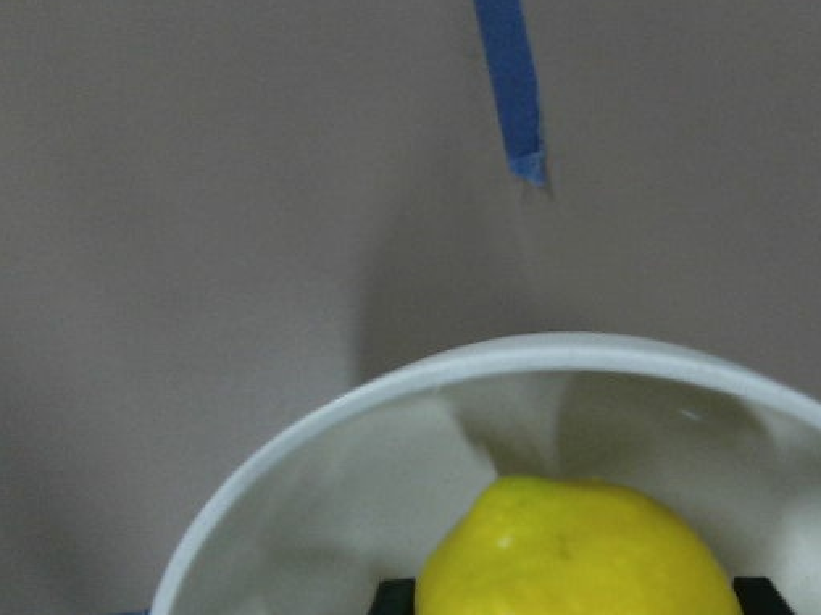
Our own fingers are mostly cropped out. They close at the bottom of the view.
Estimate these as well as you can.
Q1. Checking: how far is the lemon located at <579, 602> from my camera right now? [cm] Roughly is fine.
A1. 13 cm.

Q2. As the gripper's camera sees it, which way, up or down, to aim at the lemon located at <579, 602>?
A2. Up.

